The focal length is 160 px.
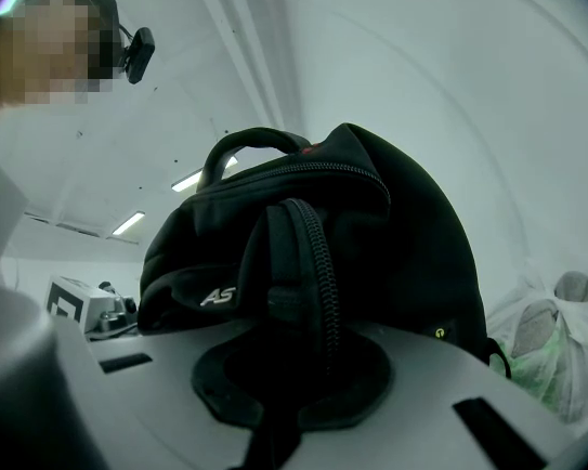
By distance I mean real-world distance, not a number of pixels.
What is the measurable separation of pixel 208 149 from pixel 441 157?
3099 mm

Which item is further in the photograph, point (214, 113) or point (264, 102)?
point (214, 113)

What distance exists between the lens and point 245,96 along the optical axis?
177.8 centimetres

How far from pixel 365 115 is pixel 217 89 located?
2033 mm

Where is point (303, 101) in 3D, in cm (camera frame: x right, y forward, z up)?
(8.8, 139.2, 137.2)

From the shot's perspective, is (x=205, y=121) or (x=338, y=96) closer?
(x=338, y=96)

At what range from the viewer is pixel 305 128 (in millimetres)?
1800

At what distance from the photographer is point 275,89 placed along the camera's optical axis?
1.35 metres

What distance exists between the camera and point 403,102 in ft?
1.21

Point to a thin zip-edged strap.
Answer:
(302, 283)

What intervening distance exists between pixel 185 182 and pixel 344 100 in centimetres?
249.4

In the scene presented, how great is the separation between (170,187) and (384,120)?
379.1cm

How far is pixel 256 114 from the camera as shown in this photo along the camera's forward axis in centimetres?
211.3

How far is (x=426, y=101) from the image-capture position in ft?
0.96

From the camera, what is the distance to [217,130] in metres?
2.16

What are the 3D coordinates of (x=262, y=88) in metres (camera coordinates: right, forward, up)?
(-0.332, 1.303, 1.477)

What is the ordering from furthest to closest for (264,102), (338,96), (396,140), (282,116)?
(282,116) → (264,102) → (338,96) → (396,140)

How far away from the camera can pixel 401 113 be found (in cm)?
40.3
